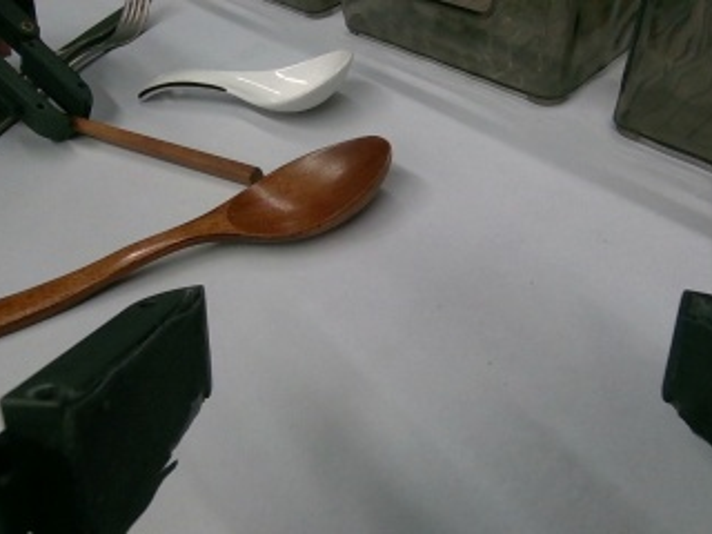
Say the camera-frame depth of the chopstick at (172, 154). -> 23 cm.
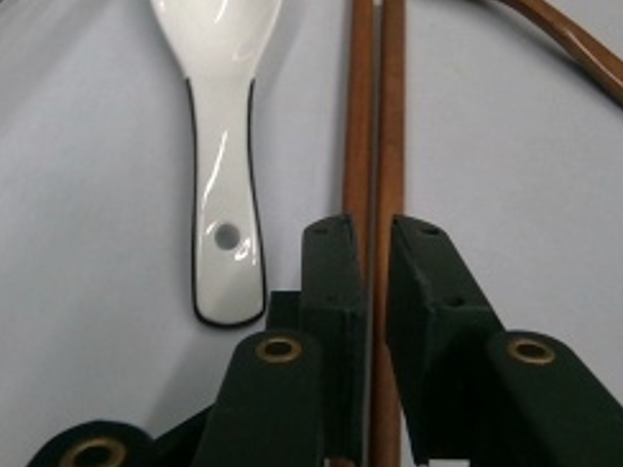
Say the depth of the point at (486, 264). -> 15 cm.
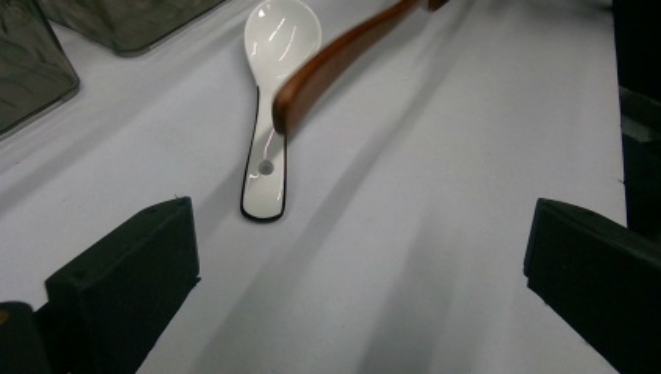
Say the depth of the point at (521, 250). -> 14 cm.
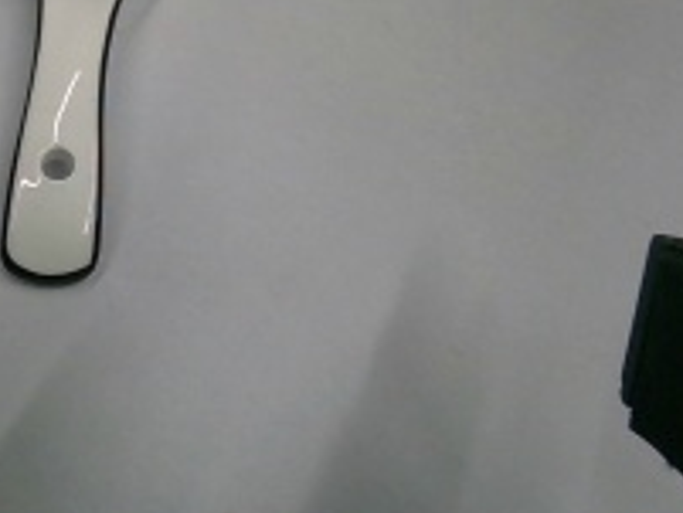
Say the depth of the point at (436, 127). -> 18 cm.
